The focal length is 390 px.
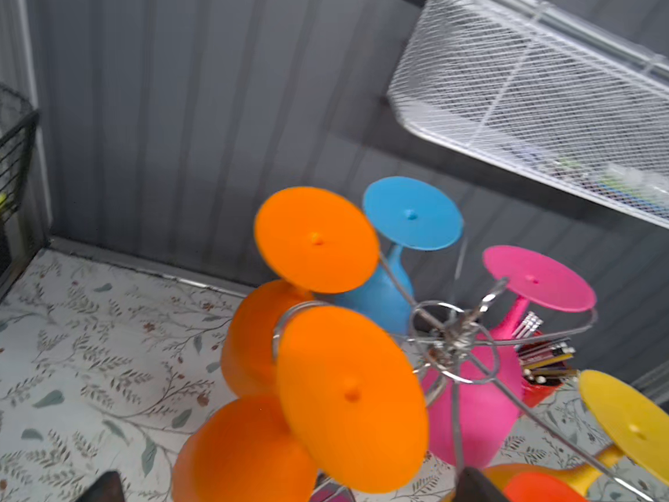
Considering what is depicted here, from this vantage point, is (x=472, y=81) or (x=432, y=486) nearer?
(x=472, y=81)

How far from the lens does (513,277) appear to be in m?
0.302

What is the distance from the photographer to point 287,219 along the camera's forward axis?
0.793 feet

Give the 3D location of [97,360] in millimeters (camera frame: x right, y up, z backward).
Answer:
(-303, -131, -460)

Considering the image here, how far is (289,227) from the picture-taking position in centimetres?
23.8

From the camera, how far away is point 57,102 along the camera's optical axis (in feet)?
1.534

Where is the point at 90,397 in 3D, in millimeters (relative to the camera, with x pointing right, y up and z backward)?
(-292, -163, -427)

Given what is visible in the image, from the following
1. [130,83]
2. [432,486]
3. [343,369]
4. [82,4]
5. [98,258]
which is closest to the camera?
[343,369]

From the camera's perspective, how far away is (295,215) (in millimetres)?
246

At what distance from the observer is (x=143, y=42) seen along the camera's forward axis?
1.434ft

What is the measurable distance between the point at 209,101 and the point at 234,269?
10.65 inches

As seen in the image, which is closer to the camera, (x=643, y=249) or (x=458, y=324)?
(x=458, y=324)

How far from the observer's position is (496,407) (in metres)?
0.320

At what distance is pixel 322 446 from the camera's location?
0.483 ft

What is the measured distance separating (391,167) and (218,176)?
0.800 ft

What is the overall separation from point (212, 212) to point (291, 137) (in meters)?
0.166

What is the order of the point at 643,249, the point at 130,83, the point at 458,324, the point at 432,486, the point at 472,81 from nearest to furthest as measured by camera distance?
the point at 458,324, the point at 472,81, the point at 130,83, the point at 432,486, the point at 643,249

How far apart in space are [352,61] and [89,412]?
489 mm

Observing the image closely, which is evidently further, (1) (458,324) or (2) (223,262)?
(2) (223,262)

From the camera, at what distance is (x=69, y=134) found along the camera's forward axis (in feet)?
1.619

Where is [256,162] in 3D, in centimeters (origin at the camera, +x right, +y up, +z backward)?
(-11.1, 11.4, -53.7)

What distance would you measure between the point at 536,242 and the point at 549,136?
28.0 centimetres

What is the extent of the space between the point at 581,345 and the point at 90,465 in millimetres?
854
